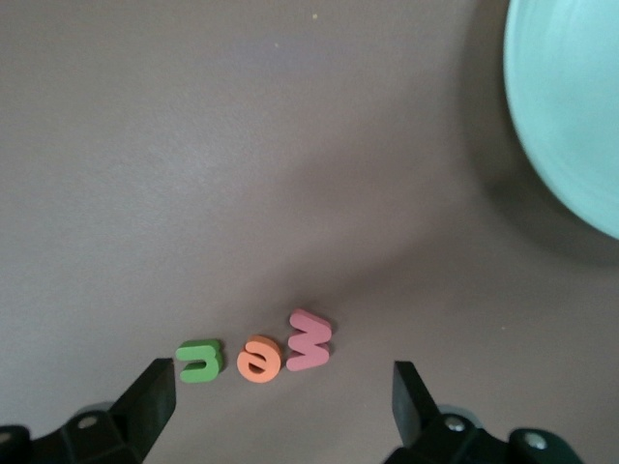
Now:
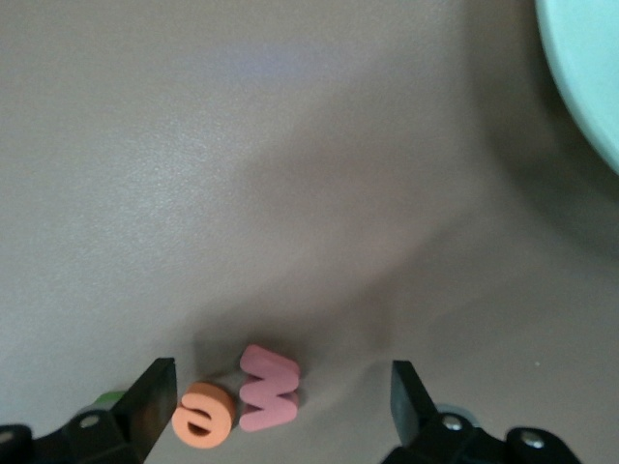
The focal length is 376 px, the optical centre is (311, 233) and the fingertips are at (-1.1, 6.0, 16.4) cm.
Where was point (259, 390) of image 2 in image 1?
[302, 340]
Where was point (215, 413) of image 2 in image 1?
[269, 356]
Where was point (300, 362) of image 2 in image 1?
[332, 321]
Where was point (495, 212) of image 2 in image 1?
[475, 216]
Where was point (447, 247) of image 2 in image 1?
[439, 240]
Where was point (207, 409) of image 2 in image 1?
[263, 353]
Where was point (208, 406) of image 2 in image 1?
[264, 351]
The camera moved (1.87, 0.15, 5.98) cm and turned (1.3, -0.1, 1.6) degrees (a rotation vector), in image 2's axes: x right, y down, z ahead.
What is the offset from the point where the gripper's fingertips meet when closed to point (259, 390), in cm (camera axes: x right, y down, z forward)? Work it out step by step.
Match in image 1: (302, 340)
Lens distortion: small
Corrected for the turn = (302, 340) rotated by (-1.3, 0.1, -1.6) degrees = (306, 349)
Disparity in x = 306 - 259 = 47 px
Pixels from centre = 306 - 311 = -5 px
Depth = (focal length · move right - pixels from centre · move ahead) / disparity = (376 · 1.87 - (-5) · 5.98) / 47 = (703.12 - (-29.9)) / 47 = 733.02 / 47 = 15.6 cm
Right of the camera = (x - centre x) · depth / focal length = (259 - 311) · 15.6 / 376 = -2.2 cm
Down from the camera = (y - centre y) · depth / focal length = (390 - 233) · 15.6 / 376 = 6.5 cm
Offset = (right, down, depth) - fingertips = (-2.2, 6.5, 15.6) - (-1.1, 6.0, 16.4) = (-1.1, 0.5, -0.8) cm
Between the fingers? yes
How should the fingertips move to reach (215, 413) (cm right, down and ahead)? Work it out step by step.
Match in image 1: (269, 356)
Lens distortion: small
Corrected for the turn = (269, 356) rotated by (-1.3, 0.1, -1.6) degrees = (273, 367)
Disparity in x = 273 - 215 = 58 px
Pixels from centre = 273 - 311 = -38 px
Depth = (focal length · move right - pixels from centre · move ahead) / disparity = (376 · 1.87 - (-38) · 5.98) / 58 = (703.12 - (-227.24)) / 58 = 930.36 / 58 = 16.0 cm
Right of the camera = (x - centre x) · depth / focal length = (215 - 311) · 16.0 / 376 = -4.1 cm
Down from the camera = (y - centre y) · depth / focal length = (413 - 233) · 16.0 / 376 = 7.7 cm
Offset = (right, down, depth) - fingertips = (-4.1, 7.7, 16.0) - (-1.1, 6.0, 16.4) = (-3.0, 1.7, -0.4) cm
Between the fingers? maybe
